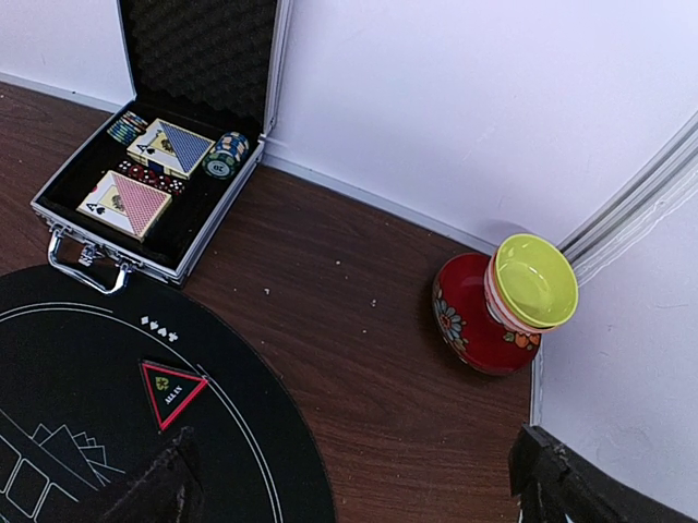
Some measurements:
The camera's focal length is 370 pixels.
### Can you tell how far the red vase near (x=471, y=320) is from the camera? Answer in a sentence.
Looking through the camera, the red vase near (x=471, y=320) is about 41.0 centimetres away.

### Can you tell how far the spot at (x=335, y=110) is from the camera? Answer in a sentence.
Looking through the camera, the spot at (x=335, y=110) is about 40.7 centimetres away.

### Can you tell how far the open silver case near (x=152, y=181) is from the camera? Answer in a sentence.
Looking through the camera, the open silver case near (x=152, y=181) is about 36.3 centimetres away.

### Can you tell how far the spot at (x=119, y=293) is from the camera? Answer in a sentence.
Looking through the camera, the spot at (x=119, y=293) is about 30.5 centimetres away.

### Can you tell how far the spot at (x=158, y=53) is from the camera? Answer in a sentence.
Looking through the camera, the spot at (x=158, y=53) is about 35.0 centimetres away.

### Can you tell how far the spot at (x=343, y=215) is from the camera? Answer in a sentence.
Looking through the camera, the spot at (x=343, y=215) is about 44.4 centimetres away.

